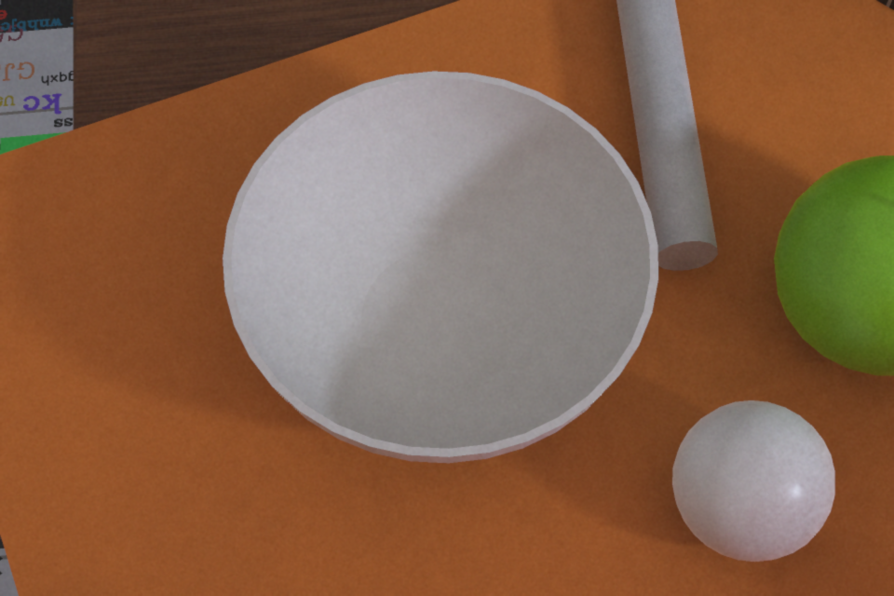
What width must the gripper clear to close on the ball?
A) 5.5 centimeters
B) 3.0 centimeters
A
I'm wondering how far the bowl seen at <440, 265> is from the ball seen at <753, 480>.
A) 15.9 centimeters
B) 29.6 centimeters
A
